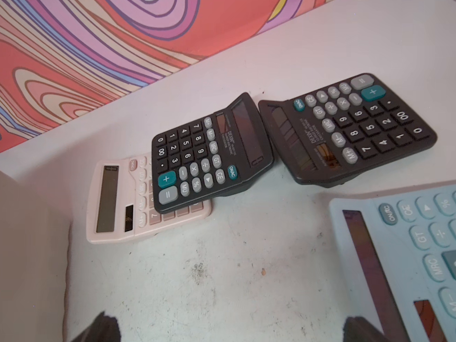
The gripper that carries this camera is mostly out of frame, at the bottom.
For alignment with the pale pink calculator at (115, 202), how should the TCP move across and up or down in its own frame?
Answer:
15.9 cm to the left, 5.4 cm down
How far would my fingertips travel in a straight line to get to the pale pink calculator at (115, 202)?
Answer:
26.7 cm
